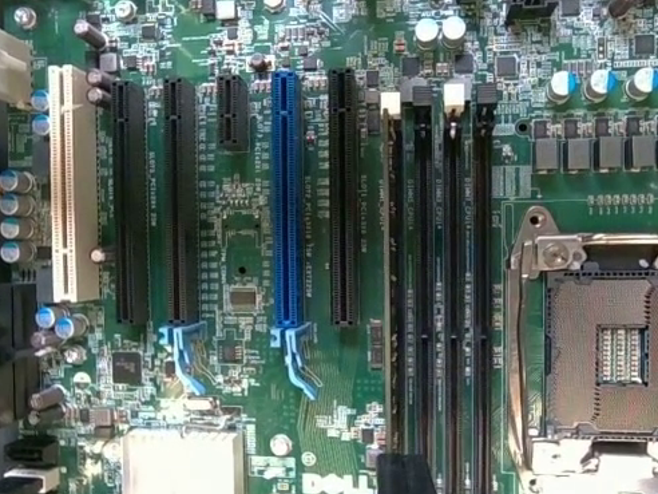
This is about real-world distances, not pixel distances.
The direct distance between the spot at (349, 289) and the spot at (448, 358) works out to 4.3 cm.
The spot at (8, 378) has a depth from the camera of 19.9 cm.
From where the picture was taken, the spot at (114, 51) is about 21.0 cm away.
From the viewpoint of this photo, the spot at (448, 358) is 18.4 cm away.
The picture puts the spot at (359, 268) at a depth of 19.3 cm.
